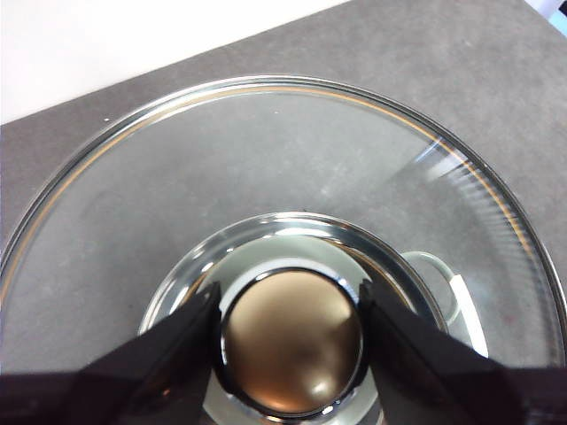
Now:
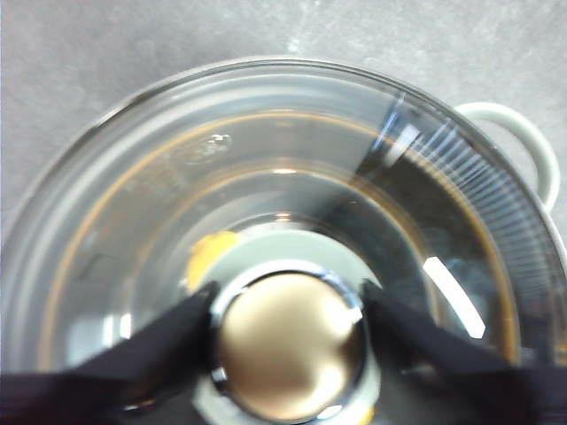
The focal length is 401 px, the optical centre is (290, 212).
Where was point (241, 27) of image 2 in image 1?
[301, 174]
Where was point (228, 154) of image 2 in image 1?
hidden
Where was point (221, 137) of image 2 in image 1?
hidden
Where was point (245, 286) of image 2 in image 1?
moved
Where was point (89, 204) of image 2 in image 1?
hidden
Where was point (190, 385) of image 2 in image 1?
on the gripper
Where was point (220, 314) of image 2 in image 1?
moved
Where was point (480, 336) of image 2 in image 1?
hidden
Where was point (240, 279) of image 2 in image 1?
moved
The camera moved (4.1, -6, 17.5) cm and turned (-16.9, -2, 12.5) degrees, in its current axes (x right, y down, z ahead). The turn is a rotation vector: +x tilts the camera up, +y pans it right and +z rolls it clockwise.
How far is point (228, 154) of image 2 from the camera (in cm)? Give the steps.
In image 1: hidden, so can't triangulate
Depth ≈ 18.8 cm
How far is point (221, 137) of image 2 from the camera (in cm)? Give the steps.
In image 1: hidden, so can't triangulate
Depth ≈ 18.1 cm
